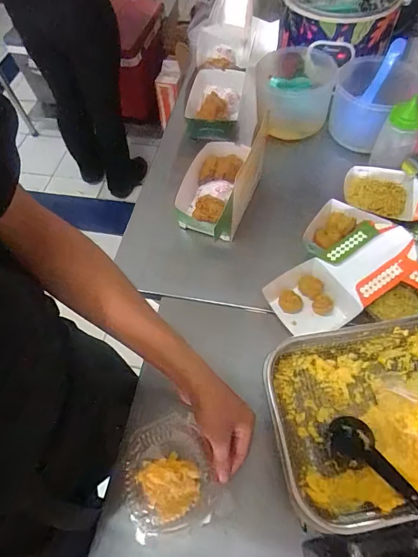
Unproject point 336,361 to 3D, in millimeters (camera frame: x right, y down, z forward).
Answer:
(180, 114, 544)

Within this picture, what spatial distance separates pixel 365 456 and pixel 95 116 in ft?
5.065

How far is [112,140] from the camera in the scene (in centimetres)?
159.9

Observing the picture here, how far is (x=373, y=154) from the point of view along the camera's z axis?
0.710 meters

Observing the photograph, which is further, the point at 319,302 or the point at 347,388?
the point at 319,302

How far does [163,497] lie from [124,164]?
4.776 feet

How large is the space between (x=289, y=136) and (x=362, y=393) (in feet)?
1.770

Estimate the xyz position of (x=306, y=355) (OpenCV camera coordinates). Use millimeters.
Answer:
(138, 105, 543)

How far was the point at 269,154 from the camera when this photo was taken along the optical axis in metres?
0.829

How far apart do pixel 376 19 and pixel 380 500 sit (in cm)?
81.3

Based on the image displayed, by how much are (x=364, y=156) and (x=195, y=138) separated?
0.367 meters

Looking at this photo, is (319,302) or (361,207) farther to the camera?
(361,207)

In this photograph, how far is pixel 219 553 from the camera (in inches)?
19.57

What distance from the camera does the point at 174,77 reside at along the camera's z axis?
156.1cm

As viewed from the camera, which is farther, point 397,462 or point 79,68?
point 79,68

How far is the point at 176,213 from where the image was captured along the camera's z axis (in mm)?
690

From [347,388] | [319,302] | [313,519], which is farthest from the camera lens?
[319,302]

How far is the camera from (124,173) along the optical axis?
170.3 cm

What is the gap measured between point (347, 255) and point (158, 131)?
1493 millimetres

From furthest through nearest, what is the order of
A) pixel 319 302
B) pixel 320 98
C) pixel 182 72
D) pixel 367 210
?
pixel 182 72 > pixel 320 98 > pixel 367 210 > pixel 319 302

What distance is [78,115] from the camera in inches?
61.15

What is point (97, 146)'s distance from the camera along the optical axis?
1.640 m

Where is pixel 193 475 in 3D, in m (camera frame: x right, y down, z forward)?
(-0.020, 0.252, 0.513)
